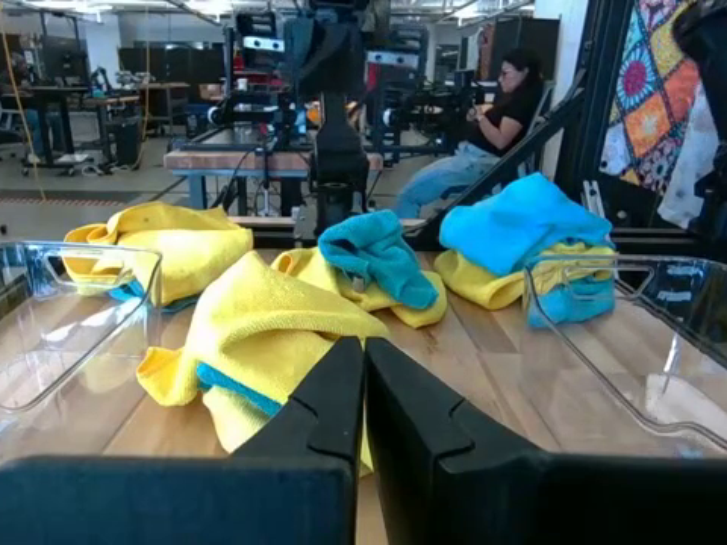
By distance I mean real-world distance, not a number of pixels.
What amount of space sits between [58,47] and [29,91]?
454 millimetres

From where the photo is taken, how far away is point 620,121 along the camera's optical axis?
0.929 m

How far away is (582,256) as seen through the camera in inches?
21.01

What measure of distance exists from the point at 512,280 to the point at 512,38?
243.4 centimetres

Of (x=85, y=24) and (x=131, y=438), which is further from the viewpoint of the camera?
(x=85, y=24)

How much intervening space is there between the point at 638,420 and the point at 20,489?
440mm

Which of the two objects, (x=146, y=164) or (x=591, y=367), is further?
(x=146, y=164)

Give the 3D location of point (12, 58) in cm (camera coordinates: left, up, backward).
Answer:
(294.7, 180.5, -386.7)

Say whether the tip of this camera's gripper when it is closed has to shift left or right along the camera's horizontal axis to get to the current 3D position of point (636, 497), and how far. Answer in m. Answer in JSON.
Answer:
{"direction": "right", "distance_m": 0.019}

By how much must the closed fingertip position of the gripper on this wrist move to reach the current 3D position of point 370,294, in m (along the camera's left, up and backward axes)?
(-0.005, -0.003, -0.419)

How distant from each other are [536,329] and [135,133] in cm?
462.5

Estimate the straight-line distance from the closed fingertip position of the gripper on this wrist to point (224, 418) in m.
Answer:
0.248

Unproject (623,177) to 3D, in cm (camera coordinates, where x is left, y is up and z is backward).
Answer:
(-46.5, 17.0, -92.3)

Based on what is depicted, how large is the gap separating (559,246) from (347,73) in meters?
0.312

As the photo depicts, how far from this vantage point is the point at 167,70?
13.844ft

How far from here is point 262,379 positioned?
11.25 inches

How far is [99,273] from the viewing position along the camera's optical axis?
516 millimetres

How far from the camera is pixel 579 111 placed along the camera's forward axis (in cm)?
91.9

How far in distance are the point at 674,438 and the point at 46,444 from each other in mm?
455

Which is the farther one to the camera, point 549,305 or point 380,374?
point 549,305

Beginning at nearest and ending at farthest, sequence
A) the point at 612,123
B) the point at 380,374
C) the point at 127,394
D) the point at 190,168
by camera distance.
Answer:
the point at 380,374, the point at 127,394, the point at 612,123, the point at 190,168

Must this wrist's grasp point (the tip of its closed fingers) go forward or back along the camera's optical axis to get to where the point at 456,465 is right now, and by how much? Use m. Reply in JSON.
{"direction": "back", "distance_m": 0.053}

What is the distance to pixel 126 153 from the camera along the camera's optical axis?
4.392 metres

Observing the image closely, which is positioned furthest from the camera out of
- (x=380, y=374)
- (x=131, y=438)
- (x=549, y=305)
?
(x=549, y=305)

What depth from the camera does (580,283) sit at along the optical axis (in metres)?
0.556

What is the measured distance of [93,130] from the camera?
4454mm

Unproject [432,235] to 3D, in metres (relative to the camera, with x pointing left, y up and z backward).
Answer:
(-0.104, 0.057, -0.769)
